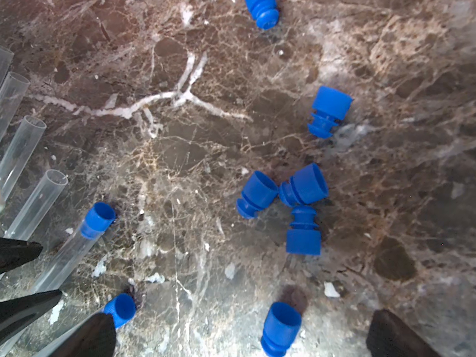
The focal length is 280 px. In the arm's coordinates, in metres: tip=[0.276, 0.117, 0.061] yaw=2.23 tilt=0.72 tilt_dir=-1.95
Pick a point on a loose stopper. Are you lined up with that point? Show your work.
Loose stopper: pixel (281, 330)
Where the gripper would land if it went straight down: (280, 287)
Gap right in the picture: about 0.004 m
Gap up in the picture: about -0.013 m
Picture right, in the arm's axes = (cos(yaw), sin(yaw)) = (cos(2.23), sin(2.23)) = (-0.612, 0.790)
Picture up, in the arm's axes = (-sin(yaw), cos(yaw)) = (-0.790, -0.612)
Move = gap right * picture right + gap up * picture up = 0.004 * (-0.612, 0.790) + (-0.013) * (-0.790, -0.612) = (0.008, 0.011) m
New position = tip + move = (0.276, 0.117) + (0.008, 0.011) = (0.284, 0.128) m
Distance to move = sqrt(0.008^2 + 0.011^2) = 0.014 m
Lined up (within 0.02 m)? 0.014 < 0.02, so yes
